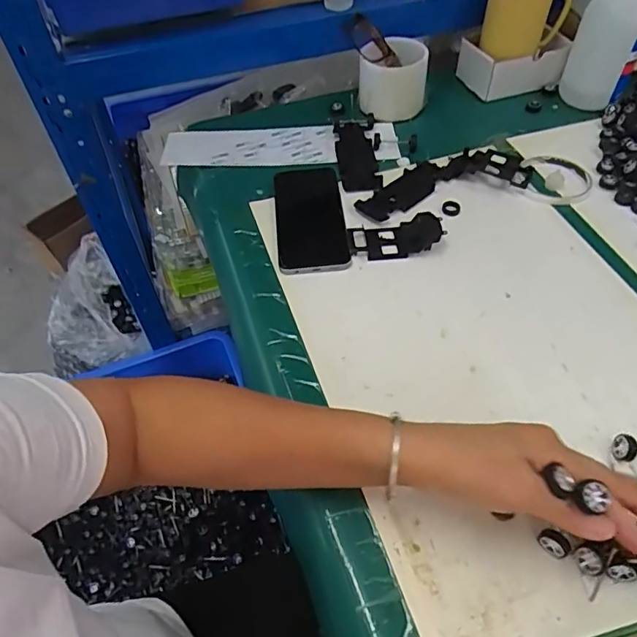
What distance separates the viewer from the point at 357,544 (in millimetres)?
366

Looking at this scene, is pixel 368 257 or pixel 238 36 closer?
pixel 368 257

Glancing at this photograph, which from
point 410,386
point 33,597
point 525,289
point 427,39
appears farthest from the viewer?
point 427,39

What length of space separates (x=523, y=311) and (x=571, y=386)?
85 millimetres

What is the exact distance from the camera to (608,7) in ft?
2.072

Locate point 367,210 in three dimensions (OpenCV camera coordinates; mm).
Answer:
(55, -121, 578)

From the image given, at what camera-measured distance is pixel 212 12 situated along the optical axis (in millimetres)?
643

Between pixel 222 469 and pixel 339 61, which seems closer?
pixel 222 469

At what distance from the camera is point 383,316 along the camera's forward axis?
487mm

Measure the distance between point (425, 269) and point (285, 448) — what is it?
0.257 m

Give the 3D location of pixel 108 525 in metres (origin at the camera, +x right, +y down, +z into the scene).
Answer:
(-0.410, 0.405, 1.015)

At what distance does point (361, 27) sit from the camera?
2.159ft

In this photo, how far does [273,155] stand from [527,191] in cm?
30.8

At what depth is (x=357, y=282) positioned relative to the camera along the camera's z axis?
51.8cm

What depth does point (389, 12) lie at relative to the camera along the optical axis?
0.680 meters

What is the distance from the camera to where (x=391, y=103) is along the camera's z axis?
0.673m

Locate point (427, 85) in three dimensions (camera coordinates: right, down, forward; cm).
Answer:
(15.0, -32.1, 71.4)

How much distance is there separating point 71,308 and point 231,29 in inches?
30.83

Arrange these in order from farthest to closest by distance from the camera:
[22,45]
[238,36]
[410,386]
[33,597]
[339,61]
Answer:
[339,61] → [238,36] → [22,45] → [410,386] → [33,597]

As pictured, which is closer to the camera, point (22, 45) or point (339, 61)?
point (22, 45)

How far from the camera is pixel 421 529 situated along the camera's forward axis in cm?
36.8

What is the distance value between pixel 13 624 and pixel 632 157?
693mm

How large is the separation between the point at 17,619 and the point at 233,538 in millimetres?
720
